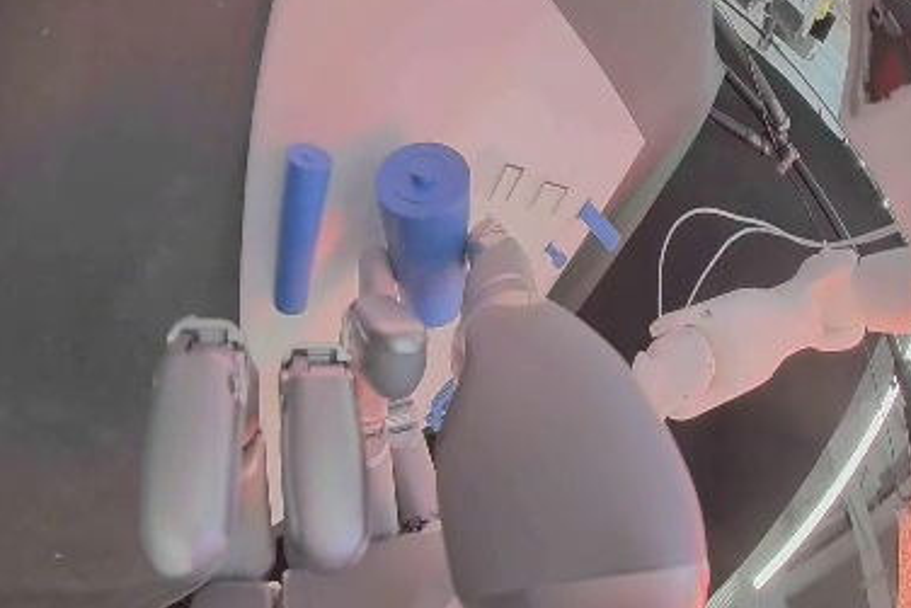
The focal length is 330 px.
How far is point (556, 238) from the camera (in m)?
0.294
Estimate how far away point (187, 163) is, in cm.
7.0
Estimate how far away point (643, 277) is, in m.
0.717
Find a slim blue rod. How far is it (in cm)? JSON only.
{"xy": [306, 228], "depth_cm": 9.4}
